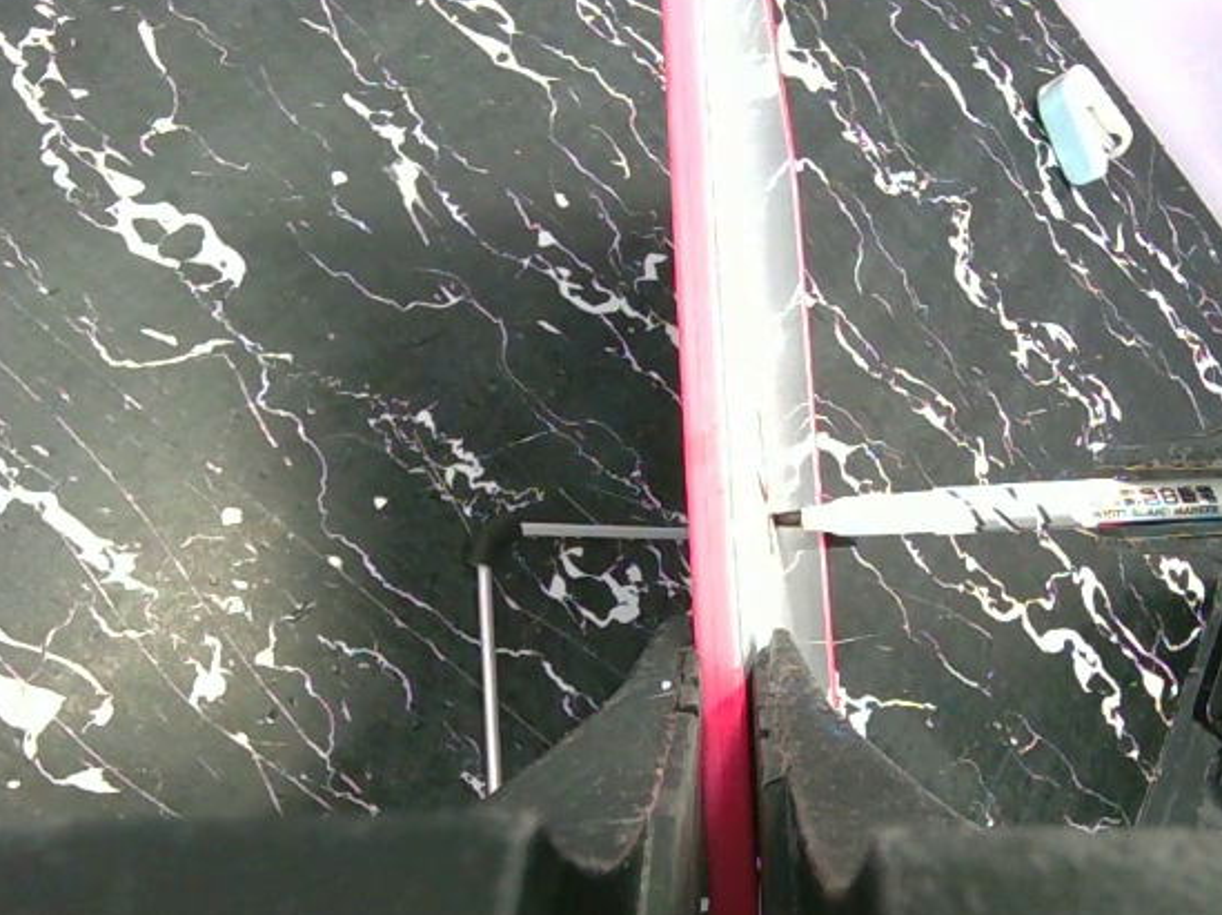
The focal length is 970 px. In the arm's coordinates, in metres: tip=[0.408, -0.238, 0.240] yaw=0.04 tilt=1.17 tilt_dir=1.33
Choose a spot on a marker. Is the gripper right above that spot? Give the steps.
Marker: pixel (1091, 502)
Where the gripper would land: (380, 692)
Gap right in the image ≈ 0.091 m
Gap up in the image ≈ 0.034 m
Image right, in the arm's axes = (cos(yaw), sin(yaw)) = (cos(0.04), sin(0.04)) = (0.999, 0.040)
Image up, in the arm's axes = (-sin(yaw), cos(yaw)) = (-0.040, 0.999)
Move = gap right · image right + gap up · image up = 0.091 · (0.999, 0.040) + 0.034 · (-0.040, 0.999) = (0.090, 0.038) m
Goal = tip + move = (0.408, -0.238) + (0.090, 0.038) = (0.498, -0.200) m
Length of the move = √(0.090² + 0.038²) = 0.098 m
Lined up (within 0.02 m)? 0.098 ≥ 0.02, so no
